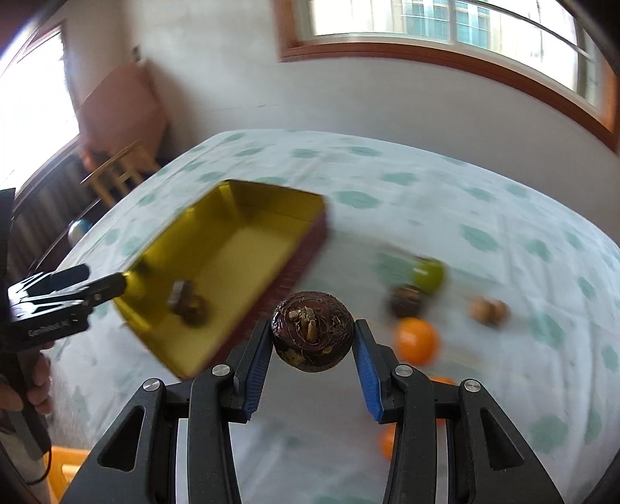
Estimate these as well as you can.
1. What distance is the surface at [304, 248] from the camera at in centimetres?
22.6 cm or so.
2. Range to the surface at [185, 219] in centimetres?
27.7 cm or so.
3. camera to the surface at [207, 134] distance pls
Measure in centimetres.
Depth: 146.2 cm.
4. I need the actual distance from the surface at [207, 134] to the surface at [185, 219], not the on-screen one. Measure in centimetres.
Somewhere around 159.9 cm.
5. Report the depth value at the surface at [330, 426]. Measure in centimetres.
About 14.5 cm from the camera.
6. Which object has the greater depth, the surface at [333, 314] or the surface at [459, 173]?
It would be the surface at [459, 173].
